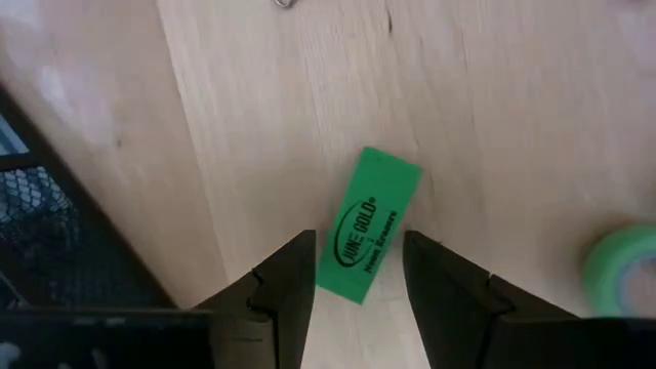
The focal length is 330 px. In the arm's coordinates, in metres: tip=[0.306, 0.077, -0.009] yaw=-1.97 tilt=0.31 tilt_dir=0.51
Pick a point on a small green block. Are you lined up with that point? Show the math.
Small green block: pixel (369, 226)
Going straight down, the gripper lands at: (361, 245)
Offset right in the picture ≈ 0.004 m
Offset up in the picture ≈ 0.009 m
Picture right, in the arm's axes = (cos(yaw), sin(yaw)) = (cos(-1.97), sin(-1.97)) = (-0.389, -0.921)
Picture up, in the arm's axes = (-sin(yaw), cos(yaw)) = (0.921, -0.389)
Move = offset right · picture right + offset up · picture up = 0.004 · (-0.389, -0.921) + 0.009 · (0.921, -0.389) = (0.007, -0.007) m
New position = tip + move = (0.306, 0.077) + (0.007, -0.007) = (0.313, 0.070) m
Length of the move = √(0.007² + (-0.007)²) = 0.010 m
Lined up (within 0.02 m)? 0.010 < 0.02, so yes
